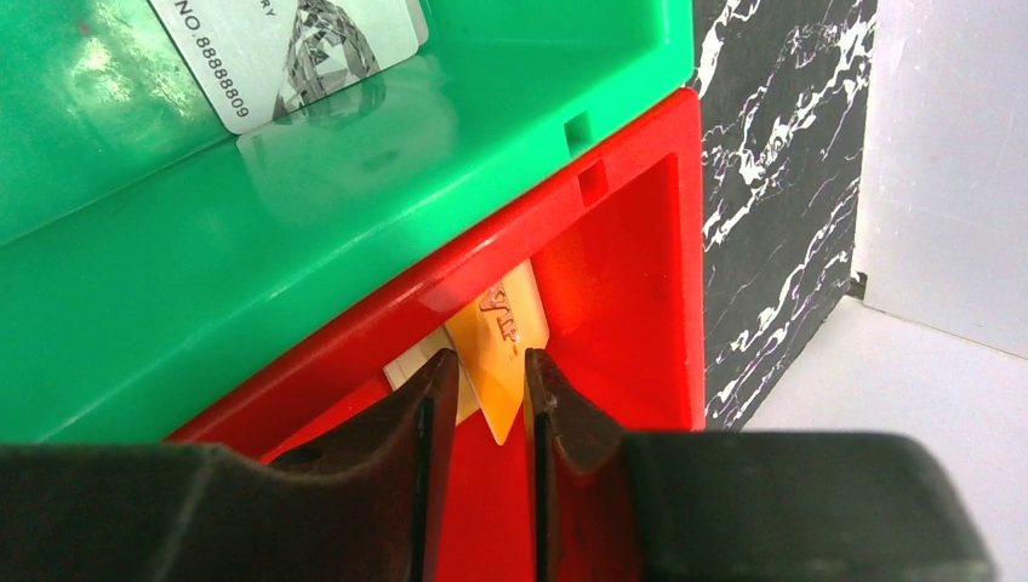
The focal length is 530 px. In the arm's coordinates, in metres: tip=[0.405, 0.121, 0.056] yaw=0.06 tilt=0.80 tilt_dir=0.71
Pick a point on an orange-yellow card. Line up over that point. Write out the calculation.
Orange-yellow card: at (503, 329)
Where the gripper would land: (462, 342)
Error right in the picture ≈ 0.018 m
Error up in the picture ≈ -0.003 m
Picture right, in the arm's axes = (cos(yaw), sin(yaw)) = (cos(0.06), sin(0.06)) = (0.998, 0.060)
Picture up, in the arm's axes = (-sin(yaw), cos(yaw)) = (-0.060, 0.998)
Move = error right × picture right + error up × picture up = 0.018 × (0.998, 0.060) + (-0.003) × (-0.060, 0.998) = (0.018, -0.002) m
Goal = tip + move = (0.405, 0.121) + (0.018, -0.002) = (0.423, 0.119) m
Distance to move = √(0.018² + (-0.002)²) = 0.018 m
Lined up to begin with (within 0.02 m)? 0.018 < 0.02, so yes
